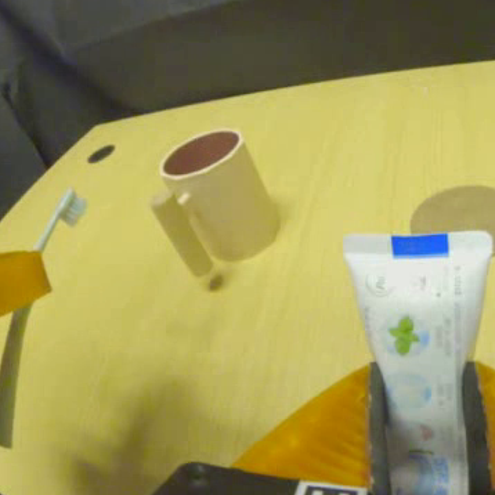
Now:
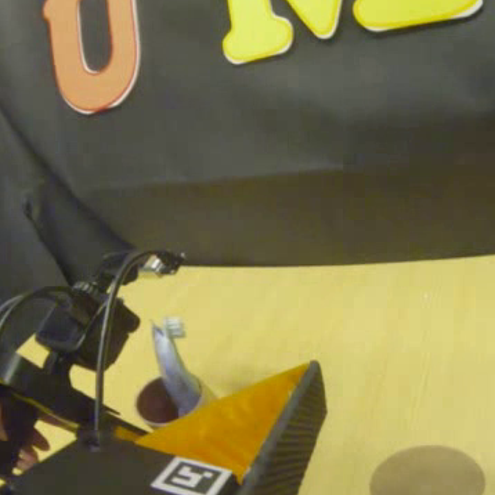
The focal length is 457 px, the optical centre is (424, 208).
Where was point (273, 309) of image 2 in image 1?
[279, 112]
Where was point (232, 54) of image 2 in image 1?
out of view
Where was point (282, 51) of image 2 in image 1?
out of view
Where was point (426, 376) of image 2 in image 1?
[442, 131]
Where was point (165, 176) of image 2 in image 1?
[167, 14]
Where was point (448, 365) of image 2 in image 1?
[460, 123]
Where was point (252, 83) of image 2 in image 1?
out of view
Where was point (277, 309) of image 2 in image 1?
[283, 112]
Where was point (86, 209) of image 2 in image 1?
[74, 69]
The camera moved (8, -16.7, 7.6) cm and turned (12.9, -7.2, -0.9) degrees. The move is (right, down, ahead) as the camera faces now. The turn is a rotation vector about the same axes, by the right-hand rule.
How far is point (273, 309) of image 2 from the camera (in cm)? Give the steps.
Same point in image 1: (279, 112)
Lens distortion: too large to triangulate
Depth ≈ 57.7 cm
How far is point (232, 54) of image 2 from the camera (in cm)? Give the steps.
Same point in image 1: out of view, so can't triangulate
Depth ≈ 56.2 cm
